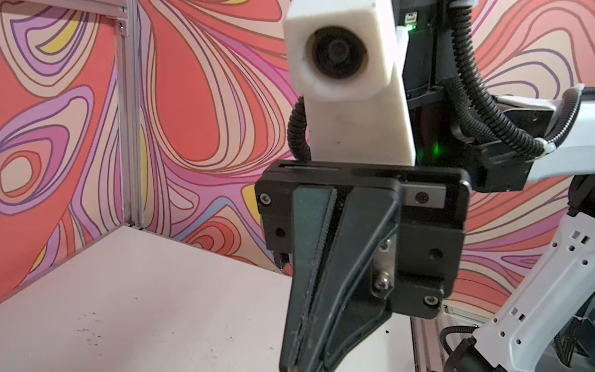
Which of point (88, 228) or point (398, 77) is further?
point (88, 228)

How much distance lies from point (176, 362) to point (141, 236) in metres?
0.38

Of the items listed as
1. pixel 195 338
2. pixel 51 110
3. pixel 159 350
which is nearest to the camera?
pixel 159 350

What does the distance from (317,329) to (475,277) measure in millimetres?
734

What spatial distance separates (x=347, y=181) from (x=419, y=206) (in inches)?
1.43

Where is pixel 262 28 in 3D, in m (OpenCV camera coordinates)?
(-0.068, -0.277, 0.685)

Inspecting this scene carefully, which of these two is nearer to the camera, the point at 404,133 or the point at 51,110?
the point at 404,133

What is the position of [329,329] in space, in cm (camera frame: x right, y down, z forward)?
(1.2, 5.0, 12.2)

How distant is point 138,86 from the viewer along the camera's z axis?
78.6cm

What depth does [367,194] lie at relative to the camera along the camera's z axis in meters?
0.16

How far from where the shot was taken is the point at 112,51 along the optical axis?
2.413 feet

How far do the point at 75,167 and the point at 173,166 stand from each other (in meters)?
0.21

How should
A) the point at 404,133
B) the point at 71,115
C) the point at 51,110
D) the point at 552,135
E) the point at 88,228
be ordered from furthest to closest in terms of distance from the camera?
the point at 88,228
the point at 71,115
the point at 51,110
the point at 552,135
the point at 404,133

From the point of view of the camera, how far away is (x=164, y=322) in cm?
56.8

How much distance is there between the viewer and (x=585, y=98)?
303 mm

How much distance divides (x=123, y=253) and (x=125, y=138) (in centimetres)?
26.0

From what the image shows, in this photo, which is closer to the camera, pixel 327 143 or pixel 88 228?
pixel 327 143

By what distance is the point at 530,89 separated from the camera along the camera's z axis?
61.3 centimetres

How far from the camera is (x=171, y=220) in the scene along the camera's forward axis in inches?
34.59

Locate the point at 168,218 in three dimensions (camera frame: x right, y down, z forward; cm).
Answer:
(-34.4, 8.4, 88.1)

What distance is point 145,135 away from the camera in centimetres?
82.2

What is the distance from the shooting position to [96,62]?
27.65 inches

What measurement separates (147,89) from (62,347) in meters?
0.53
